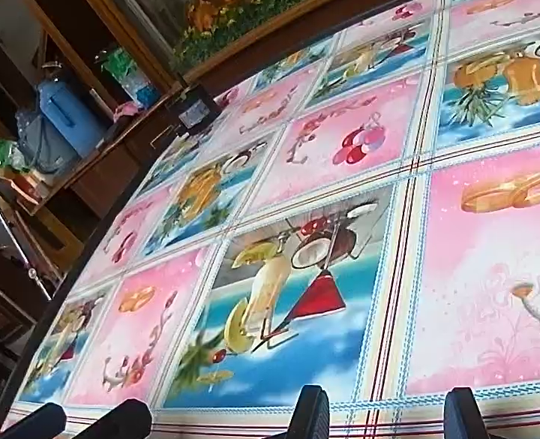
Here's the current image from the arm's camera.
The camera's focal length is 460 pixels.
Prompt: Quick check: how far is the spot at x=450, y=268 from the spot at x=41, y=301?
A. 398.5 centimeters
B. 227.8 centimeters
C. 696.8 centimeters
Response: A. 398.5 centimeters

Prompt: Give the depth of the spot at x=450, y=268 relative to the camera.
A. 54.6 centimeters
B. 17.7 centimeters
C. 37.5 centimeters
D. 25.7 centimeters
Response: B. 17.7 centimeters

Prompt: Camera-wise, the spot at x=273, y=49 or the spot at x=205, y=431, which is closer?
A. the spot at x=273, y=49
B. the spot at x=205, y=431
Response: B. the spot at x=205, y=431

Prompt: What's the length of the vector from the spot at x=273, y=49 to the spot at x=205, y=431?
A. 282.6 centimeters
B. 191.1 centimeters
C. 129.3 centimeters
Response: C. 129.3 centimeters

Prompt: Checking: how far is the spot at x=41, y=301 from my camera right now?
A. 778.1 centimeters
B. 1705.8 centimeters
C. 161.9 centimeters
D. 355.0 centimeters
Response: D. 355.0 centimeters

Prompt: What distance is there between the spot at x=517, y=195 and the spot at x=339, y=374?
A. 32.2 centimeters
B. 10.9 centimeters
C. 22.4 centimeters
D. 15.6 centimeters
Response: B. 10.9 centimeters

Prompt: Which is at less depth: the spot at x=517, y=195 or the spot at x=502, y=92?
A. the spot at x=502, y=92
B. the spot at x=517, y=195
Response: B. the spot at x=517, y=195

